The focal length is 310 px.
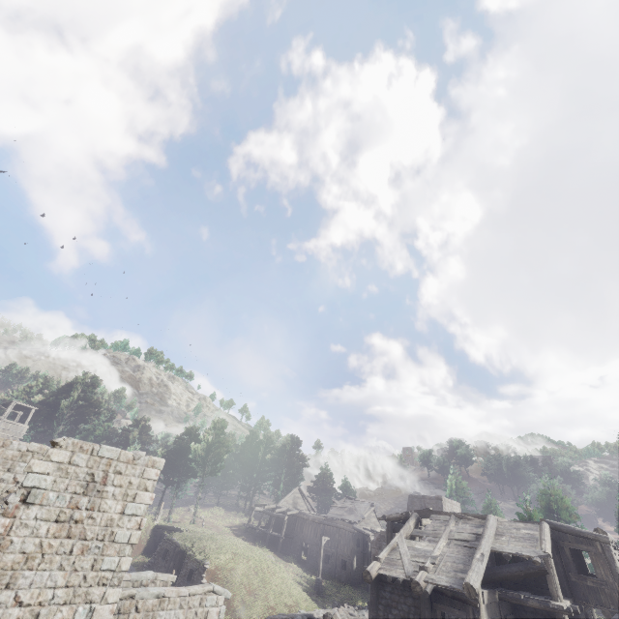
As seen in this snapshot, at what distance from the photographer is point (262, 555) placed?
27.0 metres

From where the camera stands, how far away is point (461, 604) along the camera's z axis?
13.2 meters

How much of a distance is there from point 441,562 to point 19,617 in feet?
53.5

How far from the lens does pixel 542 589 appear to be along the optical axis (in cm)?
1498

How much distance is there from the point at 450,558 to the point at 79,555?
15824 millimetres

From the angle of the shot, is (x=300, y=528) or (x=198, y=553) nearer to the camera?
(x=198, y=553)

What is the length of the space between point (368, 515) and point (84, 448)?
137ft

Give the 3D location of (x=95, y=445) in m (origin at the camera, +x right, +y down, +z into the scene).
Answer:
(-8.13, 5.16, 11.75)

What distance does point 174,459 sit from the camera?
45156 millimetres

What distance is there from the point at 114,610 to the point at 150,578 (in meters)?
5.54

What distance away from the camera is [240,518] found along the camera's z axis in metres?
54.4

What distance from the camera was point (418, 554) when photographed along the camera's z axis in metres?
15.8

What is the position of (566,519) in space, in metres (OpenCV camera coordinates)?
(25.51, 20.90, 30.75)

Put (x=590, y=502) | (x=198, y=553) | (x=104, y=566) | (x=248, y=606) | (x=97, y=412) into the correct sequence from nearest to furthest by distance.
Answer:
1. (x=104, y=566)
2. (x=248, y=606)
3. (x=198, y=553)
4. (x=97, y=412)
5. (x=590, y=502)

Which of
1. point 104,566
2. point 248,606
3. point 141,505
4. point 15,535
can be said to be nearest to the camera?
point 15,535

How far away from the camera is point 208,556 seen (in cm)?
2400

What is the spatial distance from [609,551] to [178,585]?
28.0 metres

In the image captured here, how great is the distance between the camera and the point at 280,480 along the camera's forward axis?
213 feet

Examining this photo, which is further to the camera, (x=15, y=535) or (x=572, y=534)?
(x=572, y=534)

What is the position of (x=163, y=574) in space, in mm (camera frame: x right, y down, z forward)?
(-7459, 13604, 15859)

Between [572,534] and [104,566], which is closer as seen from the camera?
[104,566]

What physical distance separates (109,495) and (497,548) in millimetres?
17526

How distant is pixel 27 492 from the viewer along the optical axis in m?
10.0
